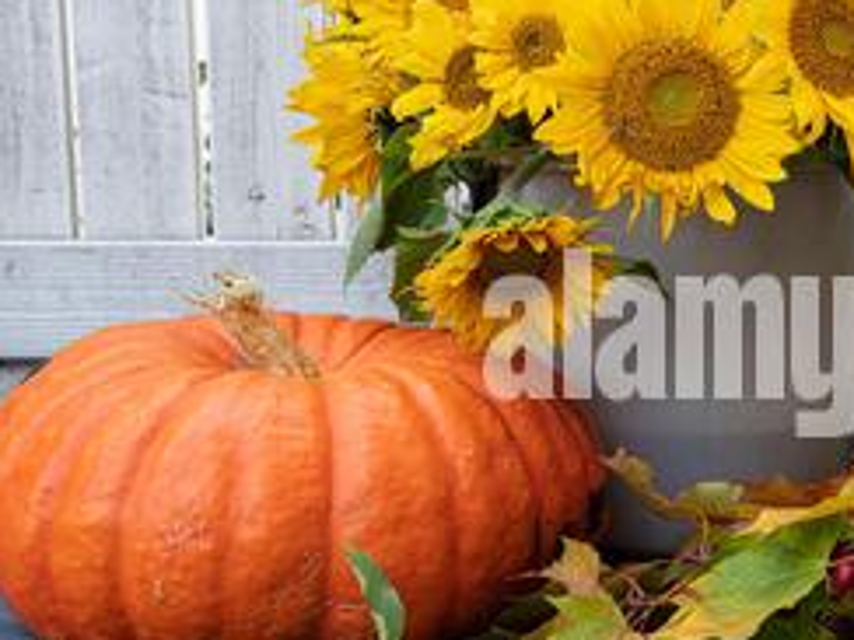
Operator: what's the real distance the bouquet of sunflowers seen at (x=673, y=85) to the orange pumpkin seen at (x=267, y=491)
Report lengths in cm. Tell me briefly.
Robot: About 27.6cm, straight-line.
Operator: What's the straight distance from the yellow sunflower seen at (x=670, y=99) over to the grey metal bucket seen at (x=743, y=421), in cm? Tell me briefly.
Robot: Roughly 19.9cm.
Operator: Distance of the orange pumpkin from the lens, in cm? Tell me briefly.
Robot: Roughly 109.6cm.
Operator: Tell me the distance from the viewpoint to the yellow sunflower seen at (x=670, y=99). Report lengths in cm. Tell me briefly.
Robot: 112.9cm, roughly.
